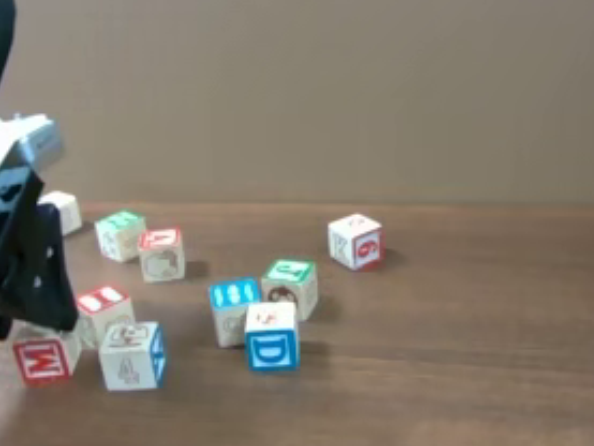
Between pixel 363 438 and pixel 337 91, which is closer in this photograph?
pixel 363 438

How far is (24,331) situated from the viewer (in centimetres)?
43.3

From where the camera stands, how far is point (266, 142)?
63.5 centimetres

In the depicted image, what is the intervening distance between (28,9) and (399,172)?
14.17 inches

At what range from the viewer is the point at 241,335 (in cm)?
44.0

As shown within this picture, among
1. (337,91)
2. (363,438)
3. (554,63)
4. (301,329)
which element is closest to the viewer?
(363,438)

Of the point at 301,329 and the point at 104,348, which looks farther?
the point at 301,329

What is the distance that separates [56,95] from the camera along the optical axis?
65.5cm

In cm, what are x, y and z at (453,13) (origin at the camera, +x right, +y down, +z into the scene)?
(12.7, -16.8, 55.4)

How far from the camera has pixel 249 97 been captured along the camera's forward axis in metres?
0.619

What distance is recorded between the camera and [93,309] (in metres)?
0.442

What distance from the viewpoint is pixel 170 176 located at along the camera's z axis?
671 mm

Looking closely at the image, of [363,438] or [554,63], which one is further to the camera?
[554,63]

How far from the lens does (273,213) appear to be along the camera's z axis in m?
0.630

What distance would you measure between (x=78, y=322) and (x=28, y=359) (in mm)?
42

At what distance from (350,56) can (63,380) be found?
34.0cm

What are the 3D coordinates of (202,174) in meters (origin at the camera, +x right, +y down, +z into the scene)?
(-0.088, -0.046, 0.663)

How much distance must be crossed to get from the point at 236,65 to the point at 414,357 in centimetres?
31.4

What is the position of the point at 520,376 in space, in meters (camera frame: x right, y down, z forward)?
(0.128, 0.088, 0.392)

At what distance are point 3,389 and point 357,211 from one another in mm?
323

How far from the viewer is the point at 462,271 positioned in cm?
50.6

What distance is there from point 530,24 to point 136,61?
13.35 inches

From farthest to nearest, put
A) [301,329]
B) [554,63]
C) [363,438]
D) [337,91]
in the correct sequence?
1. [337,91]
2. [554,63]
3. [301,329]
4. [363,438]
